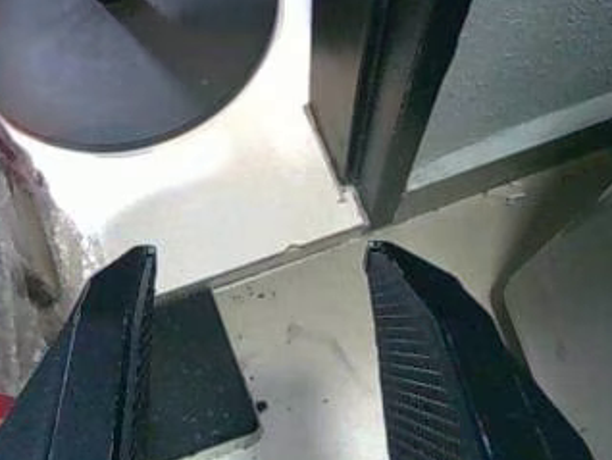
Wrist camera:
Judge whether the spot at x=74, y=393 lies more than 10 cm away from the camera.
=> No.
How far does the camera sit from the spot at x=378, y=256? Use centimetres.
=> 11.4 cm.
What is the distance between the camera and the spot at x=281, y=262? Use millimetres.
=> 762 mm.
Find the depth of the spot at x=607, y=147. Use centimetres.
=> 81.5 cm.
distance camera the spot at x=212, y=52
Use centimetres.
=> 77.1 cm.
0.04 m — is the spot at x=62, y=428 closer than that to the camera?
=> No.
